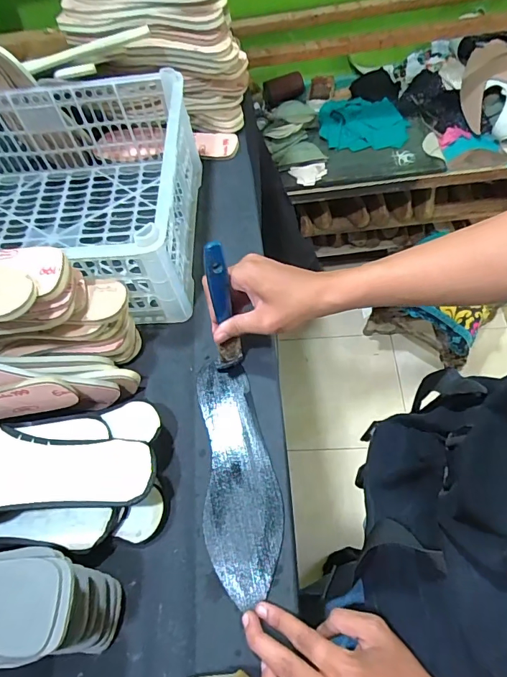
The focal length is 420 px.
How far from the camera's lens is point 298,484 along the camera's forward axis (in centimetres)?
123.6

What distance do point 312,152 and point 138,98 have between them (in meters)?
0.54

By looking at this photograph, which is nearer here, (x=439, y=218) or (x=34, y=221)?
(x=34, y=221)

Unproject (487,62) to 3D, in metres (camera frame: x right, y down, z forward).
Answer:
(0.536, -0.633, 0.957)

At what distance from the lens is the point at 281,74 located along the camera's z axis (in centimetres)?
114.1

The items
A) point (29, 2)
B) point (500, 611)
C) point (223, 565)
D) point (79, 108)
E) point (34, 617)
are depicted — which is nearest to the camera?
point (500, 611)

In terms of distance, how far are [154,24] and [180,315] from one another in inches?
16.33

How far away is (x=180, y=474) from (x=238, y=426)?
7.9 cm

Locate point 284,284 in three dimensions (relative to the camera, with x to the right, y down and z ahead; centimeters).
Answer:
(3.1, -5.4, 41.8)

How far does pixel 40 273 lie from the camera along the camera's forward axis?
1.279ft

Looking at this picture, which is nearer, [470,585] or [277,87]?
[470,585]

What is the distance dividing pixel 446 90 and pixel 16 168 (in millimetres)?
1009

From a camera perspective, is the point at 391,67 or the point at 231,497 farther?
the point at 391,67

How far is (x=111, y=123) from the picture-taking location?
62.5cm

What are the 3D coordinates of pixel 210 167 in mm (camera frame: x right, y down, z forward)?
(-69, -276, 676)

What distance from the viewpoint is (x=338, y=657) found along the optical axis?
33.3cm

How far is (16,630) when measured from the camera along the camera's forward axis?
0.29 metres

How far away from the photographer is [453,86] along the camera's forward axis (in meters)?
1.04

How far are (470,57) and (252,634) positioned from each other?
4.032 feet

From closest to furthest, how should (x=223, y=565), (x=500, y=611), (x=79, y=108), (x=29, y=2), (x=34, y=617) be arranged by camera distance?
1. (x=500, y=611)
2. (x=34, y=617)
3. (x=223, y=565)
4. (x=79, y=108)
5. (x=29, y=2)

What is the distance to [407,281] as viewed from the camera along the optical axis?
400mm

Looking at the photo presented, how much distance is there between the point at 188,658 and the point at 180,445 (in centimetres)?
19.0

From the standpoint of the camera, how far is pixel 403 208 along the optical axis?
3.823 ft
